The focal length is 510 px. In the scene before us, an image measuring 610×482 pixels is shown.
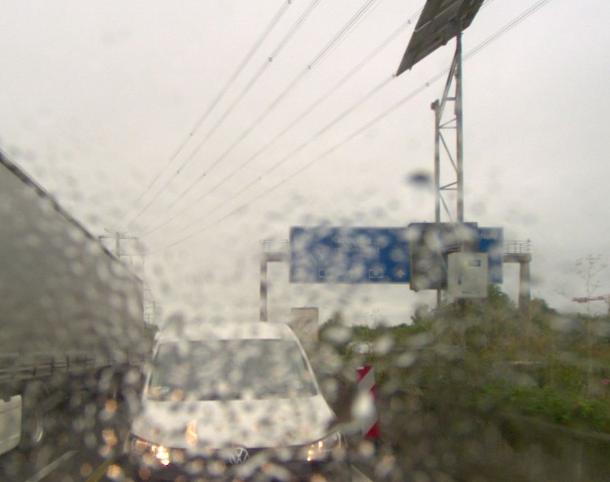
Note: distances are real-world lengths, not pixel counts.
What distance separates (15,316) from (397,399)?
5.57 meters

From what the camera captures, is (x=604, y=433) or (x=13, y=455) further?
(x=13, y=455)

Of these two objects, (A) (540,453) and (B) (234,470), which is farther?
(A) (540,453)

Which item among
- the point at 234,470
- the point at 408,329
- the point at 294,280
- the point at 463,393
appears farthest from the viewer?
the point at 408,329

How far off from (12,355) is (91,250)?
4.97 metres

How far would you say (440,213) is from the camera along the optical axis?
359 inches

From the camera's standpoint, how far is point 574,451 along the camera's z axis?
413cm

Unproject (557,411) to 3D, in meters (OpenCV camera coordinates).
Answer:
(2.27, 1.60, 5.02)

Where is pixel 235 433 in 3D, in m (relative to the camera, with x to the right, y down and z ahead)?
(-0.54, 1.47, 3.74)

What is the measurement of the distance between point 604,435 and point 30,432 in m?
6.74

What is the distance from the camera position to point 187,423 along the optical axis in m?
3.85

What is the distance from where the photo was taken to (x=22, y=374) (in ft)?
19.9

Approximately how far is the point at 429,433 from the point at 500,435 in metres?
1.58

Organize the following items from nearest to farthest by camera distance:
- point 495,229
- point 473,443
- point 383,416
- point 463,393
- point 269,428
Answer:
point 269,428
point 473,443
point 463,393
point 383,416
point 495,229

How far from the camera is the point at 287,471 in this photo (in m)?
3.31

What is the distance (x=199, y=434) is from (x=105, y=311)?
28.8 feet

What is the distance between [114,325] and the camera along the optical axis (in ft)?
40.8

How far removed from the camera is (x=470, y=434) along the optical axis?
18.0 feet

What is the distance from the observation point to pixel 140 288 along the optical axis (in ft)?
56.0

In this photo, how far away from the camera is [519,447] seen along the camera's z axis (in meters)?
4.66

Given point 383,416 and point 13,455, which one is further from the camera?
point 383,416

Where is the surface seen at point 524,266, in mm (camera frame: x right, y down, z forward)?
(16261, 2426, 43571)

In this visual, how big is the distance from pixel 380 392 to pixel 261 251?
32.0m
